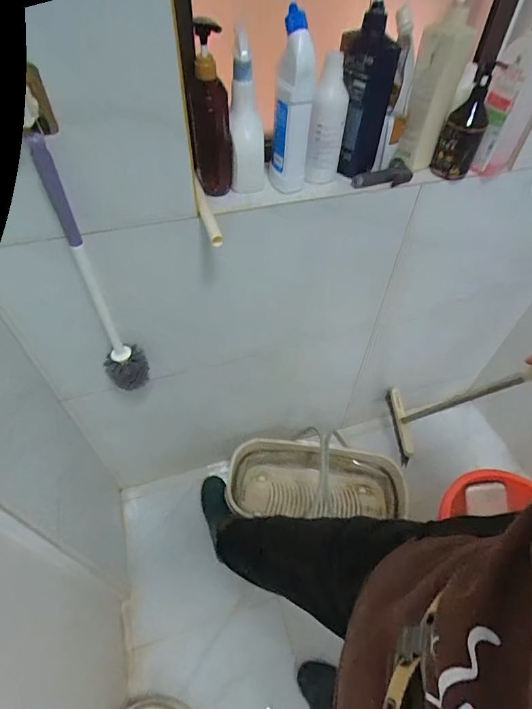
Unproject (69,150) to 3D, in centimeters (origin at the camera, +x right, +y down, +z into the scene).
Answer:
(-28.2, -29.2, 57.1)

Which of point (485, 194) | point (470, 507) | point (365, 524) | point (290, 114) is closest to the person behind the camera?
point (365, 524)

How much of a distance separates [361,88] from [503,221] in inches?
21.53

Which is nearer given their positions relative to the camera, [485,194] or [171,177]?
[171,177]

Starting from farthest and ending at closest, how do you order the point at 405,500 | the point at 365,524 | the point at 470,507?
the point at 405,500 → the point at 470,507 → the point at 365,524

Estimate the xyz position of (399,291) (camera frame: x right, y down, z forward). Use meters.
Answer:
(0.370, -0.175, 1.106)

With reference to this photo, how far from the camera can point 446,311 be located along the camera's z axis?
1206 millimetres

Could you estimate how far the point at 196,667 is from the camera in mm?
1065

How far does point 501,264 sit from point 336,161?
64.9 centimetres

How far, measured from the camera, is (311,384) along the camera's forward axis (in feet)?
4.399

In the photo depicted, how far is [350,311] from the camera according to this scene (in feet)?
3.761

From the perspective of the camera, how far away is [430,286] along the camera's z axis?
1.112 metres

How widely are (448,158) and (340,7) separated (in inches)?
12.64

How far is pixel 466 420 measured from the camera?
1.453 m

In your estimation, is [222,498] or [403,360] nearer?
[222,498]

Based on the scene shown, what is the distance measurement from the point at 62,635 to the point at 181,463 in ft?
1.799

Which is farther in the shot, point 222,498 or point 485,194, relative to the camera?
point 222,498

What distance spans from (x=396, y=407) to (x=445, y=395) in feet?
0.865

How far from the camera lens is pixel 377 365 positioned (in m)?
1.333

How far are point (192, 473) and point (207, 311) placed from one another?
61.5cm

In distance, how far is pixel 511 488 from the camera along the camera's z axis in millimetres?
1037

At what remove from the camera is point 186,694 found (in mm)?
1011

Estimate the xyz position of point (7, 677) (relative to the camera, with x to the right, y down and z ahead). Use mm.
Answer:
(-610, 761, 938)
